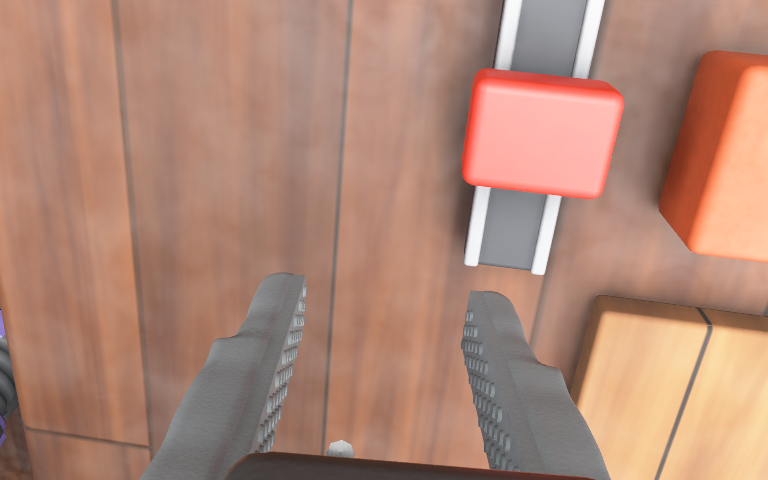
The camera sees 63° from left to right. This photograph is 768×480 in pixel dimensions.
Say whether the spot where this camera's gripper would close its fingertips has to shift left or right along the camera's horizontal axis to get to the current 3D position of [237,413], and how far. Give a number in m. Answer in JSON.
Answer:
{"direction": "left", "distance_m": 0.025}

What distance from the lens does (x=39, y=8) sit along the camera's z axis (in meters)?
0.35

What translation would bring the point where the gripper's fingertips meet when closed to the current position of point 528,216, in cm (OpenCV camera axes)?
(7.7, -3.2, 16.8)

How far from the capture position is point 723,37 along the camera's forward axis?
314mm

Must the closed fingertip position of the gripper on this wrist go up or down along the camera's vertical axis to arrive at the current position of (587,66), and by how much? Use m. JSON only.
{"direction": "up", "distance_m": 0.102}

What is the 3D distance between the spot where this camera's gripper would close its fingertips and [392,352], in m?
0.25

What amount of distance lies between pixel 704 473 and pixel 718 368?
79 millimetres

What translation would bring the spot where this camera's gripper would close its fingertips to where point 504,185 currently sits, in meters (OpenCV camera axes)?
(0.055, -0.044, 0.118)

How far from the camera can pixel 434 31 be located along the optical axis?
1.077ft

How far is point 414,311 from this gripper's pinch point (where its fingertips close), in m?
0.23

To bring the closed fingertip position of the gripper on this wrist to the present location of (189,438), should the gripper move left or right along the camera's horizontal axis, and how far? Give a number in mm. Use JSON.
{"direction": "left", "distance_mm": 31}

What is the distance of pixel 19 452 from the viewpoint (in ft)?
5.42

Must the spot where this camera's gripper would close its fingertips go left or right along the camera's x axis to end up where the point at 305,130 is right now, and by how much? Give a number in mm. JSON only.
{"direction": "left", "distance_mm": 45}

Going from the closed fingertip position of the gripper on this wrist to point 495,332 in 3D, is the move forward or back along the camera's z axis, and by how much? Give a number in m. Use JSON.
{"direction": "back", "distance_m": 0.025}

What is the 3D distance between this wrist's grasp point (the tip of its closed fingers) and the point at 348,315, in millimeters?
240

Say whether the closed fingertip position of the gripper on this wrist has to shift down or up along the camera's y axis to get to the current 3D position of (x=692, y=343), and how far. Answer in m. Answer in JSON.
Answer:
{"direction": "down", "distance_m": 0.040}

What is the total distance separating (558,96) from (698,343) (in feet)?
0.60

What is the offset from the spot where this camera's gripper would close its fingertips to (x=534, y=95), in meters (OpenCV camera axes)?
(0.064, -0.081, 0.100)

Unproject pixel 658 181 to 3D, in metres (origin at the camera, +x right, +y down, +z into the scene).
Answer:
(0.152, -0.032, 0.347)

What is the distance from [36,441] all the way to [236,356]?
0.45 metres
